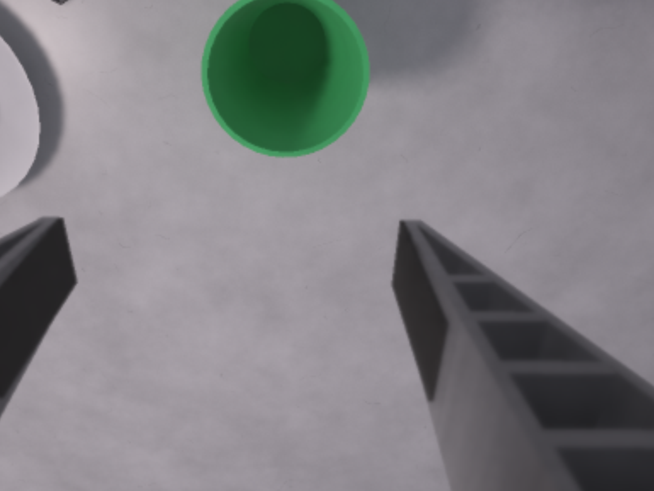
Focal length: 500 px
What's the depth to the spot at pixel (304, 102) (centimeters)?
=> Depth: 30.6 centimeters.
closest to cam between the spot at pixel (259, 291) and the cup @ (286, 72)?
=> The cup @ (286, 72) is closer.
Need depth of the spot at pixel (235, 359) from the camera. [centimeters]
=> Its depth is about 47.0 centimeters.
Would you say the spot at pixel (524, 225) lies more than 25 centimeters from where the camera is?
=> Yes
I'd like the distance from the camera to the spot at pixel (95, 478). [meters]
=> I'd estimate 0.547 meters.
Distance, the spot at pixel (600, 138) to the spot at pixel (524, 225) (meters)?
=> Straight line: 0.082 meters.
